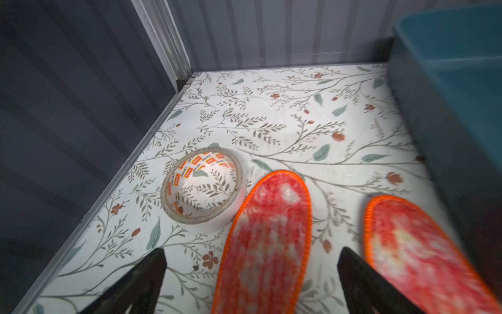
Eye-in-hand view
How should I move, left or right, to get my gripper in line with the red-orange insole seen at (265, 231)? Answer: Right.
How far must I push the gripper forward so the fingertips line up with the red-orange insole seen at (265, 231)? (Unit: cm) Answer: Around 5.6cm.
